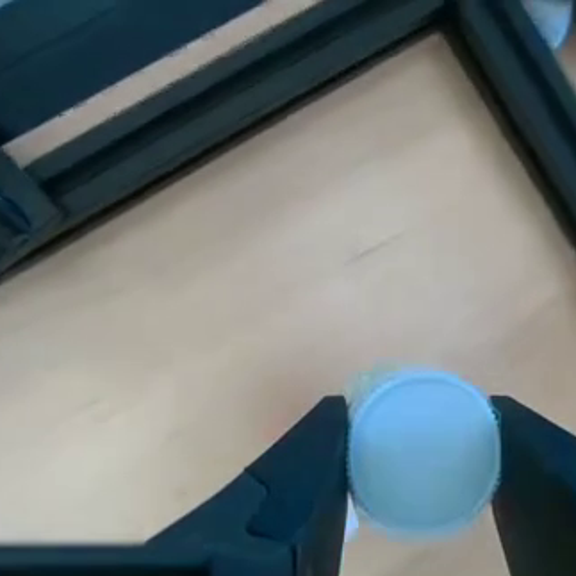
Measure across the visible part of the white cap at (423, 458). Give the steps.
Physical span ≈ 2.6 cm
Opposite edges: (423, 368), (423, 537)
Span in the image = 537 − 368 = 169 px
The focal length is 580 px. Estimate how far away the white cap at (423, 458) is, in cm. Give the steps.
Distance from the camera = focal length × physical span / span in the image = 580 × 2.6 / 169 = 8.9 cm
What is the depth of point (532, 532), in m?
0.085
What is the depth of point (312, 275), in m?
0.193
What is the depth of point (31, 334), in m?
0.182
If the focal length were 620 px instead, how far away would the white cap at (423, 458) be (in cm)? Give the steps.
Distance from the camera = focal length × physical span / span in the image = 620 × 2.6 / 169 = 9.5 cm
